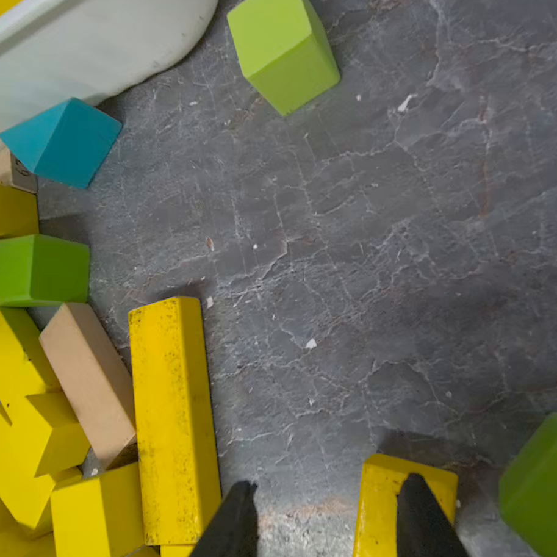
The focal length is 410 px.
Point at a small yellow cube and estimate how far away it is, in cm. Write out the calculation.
Position in the image: (97, 524)
Edge pixels: (54, 526), (140, 509)
Size in the image = sqrt((140 - 54)^2 + (526 - 509)^2) = 88 px
Physical size: about 3.5 cm
Distance = focal length * physical size / size in the image = 410 * 3.5 / 88 = 16.3 cm
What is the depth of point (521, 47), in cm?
14.6
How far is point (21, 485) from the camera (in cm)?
19.9
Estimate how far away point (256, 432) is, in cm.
17.0
